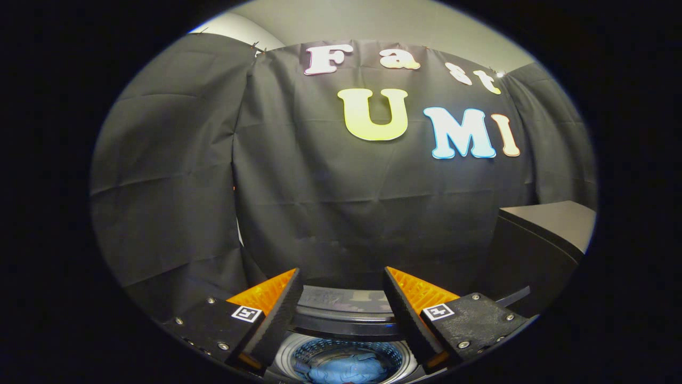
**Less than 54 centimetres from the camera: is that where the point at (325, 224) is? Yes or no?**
no

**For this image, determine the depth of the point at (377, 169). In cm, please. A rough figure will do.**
around 70 centimetres

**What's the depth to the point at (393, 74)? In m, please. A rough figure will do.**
around 0.65 metres

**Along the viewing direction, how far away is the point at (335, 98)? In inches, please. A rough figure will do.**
around 27 inches

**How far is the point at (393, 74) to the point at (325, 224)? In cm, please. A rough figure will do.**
around 92 centimetres

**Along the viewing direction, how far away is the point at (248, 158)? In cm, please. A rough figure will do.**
around 61 centimetres

